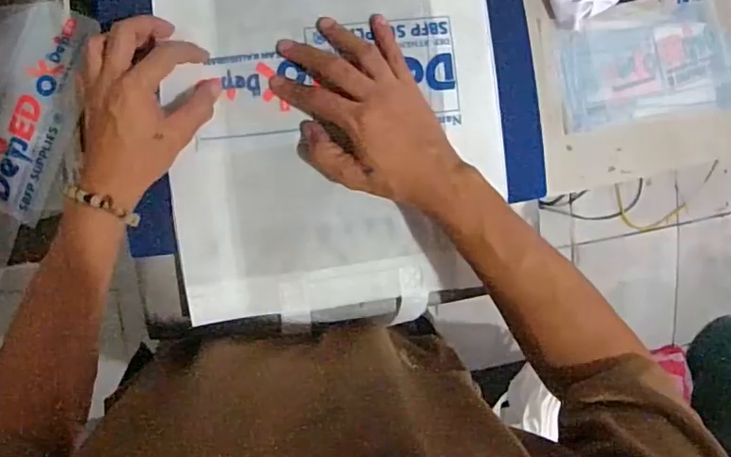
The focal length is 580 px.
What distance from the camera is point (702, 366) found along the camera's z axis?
5.106 feet

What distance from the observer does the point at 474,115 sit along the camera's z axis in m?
0.50

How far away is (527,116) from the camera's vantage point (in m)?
0.51

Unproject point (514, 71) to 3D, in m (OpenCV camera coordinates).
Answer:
(0.139, -0.138, 0.502)

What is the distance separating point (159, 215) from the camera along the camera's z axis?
0.48 meters

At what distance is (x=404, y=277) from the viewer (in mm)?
515

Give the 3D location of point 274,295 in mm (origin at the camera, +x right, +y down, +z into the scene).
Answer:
(-77, 59, 495)

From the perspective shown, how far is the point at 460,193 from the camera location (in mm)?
447

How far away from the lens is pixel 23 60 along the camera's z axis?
530 millimetres

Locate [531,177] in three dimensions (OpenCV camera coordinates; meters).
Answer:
(0.156, -0.043, 0.526)

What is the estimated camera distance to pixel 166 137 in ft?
1.34

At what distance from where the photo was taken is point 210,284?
48.2cm
